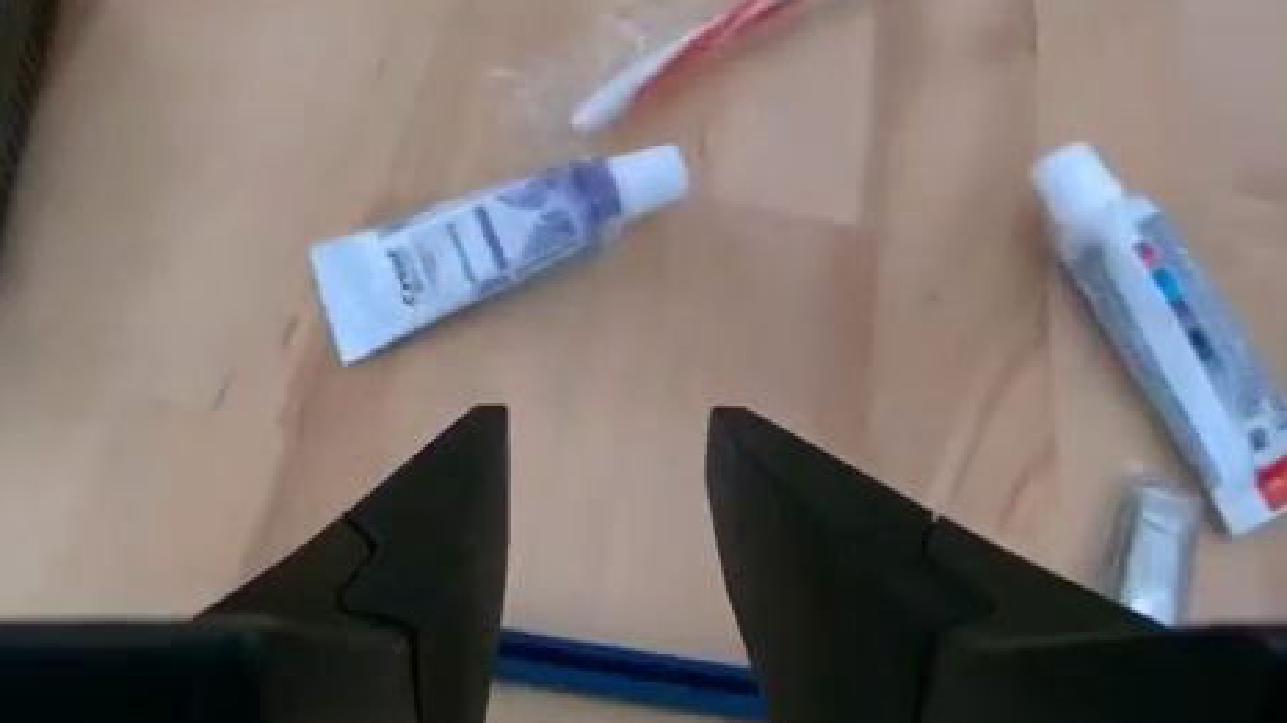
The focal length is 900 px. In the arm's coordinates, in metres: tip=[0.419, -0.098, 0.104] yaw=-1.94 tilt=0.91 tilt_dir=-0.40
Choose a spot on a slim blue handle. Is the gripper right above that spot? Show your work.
Slim blue handle: at (614, 677)
Spot straight below the gripper: (565, 630)
Error right in the image ≈ 0.010 m
Error up in the image ≈ -0.010 m
Image right, in the arm's axes = (cos(yaw), sin(yaw)) = (cos(-1.94), sin(-1.94)) = (-0.361, -0.933)
Image up, in the arm's axes = (-sin(yaw), cos(yaw)) = (0.933, -0.361)
Move = error right × image right + error up × image up = 0.010 × (-0.361, -0.933) + (-0.010) × (0.933, -0.361) = (-0.013, -0.006) m
Target = tip + move = (0.419, -0.098) + (-0.013, -0.006) = (0.406, -0.104) m
Distance to move = √((-0.013)² + (-0.006)²) = 0.014 m
Lined up (within 0.02 m)? 0.014 < 0.02, so yes
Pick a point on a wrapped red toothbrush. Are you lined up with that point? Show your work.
Wrapped red toothbrush: at (730, 28)
Spot straight below the gripper: (565, 630)
Error right in the image ≈ 0.052 m
Error up in the image ≈ 0.171 m
Image right, in the arm's axes = (cos(yaw), sin(yaw)) = (cos(-1.94), sin(-1.94)) = (-0.361, -0.933)
Image up, in the arm's axes = (-sin(yaw), cos(yaw)) = (0.933, -0.361)
Move = error right × image right + error up × image up = 0.052 × (-0.361, -0.933) + 0.171 × (0.933, -0.361) = (0.141, -0.110) m
Target = tip + move = (0.419, -0.098) + (0.141, -0.110) = (0.560, -0.208) m
Distance to move = √(0.141² + (-0.110)²) = 0.179 m
Lined up (within 0.02 m)? 0.179 ≥ 0.02, so no
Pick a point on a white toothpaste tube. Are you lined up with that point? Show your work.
White toothpaste tube: at (501, 246)
Spot straight below the gripper: (565, 630)
Error right in the image ≈ -0.015 m
Error up in the image ≈ 0.089 m
Image right, in the arm's axes = (cos(yaw), sin(yaw)) = (cos(-1.94), sin(-1.94)) = (-0.361, -0.933)
Image up, in the arm's axes = (-sin(yaw), cos(yaw)) = (0.933, -0.361)
Move = error right × image right + error up × image up = -0.015 × (-0.361, -0.933) + 0.089 × (0.933, -0.361) = (0.088, -0.018) m
Target = tip + move = (0.419, -0.098) + (0.088, -0.018) = (0.507, -0.116) m
Distance to move = √(0.088² + (-0.018)²) = 0.090 m
Lined up (within 0.02 m)? 0.090 ≥ 0.02, so no
